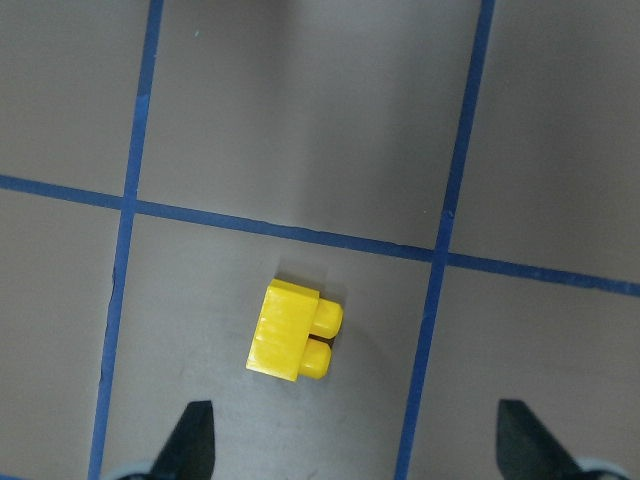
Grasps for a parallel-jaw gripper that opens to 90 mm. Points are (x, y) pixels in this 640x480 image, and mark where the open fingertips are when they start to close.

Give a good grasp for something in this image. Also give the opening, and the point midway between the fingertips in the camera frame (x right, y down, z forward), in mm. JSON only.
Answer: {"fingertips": [[247, 313], [349, 342]], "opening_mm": 79, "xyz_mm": [-18, 65, 348]}

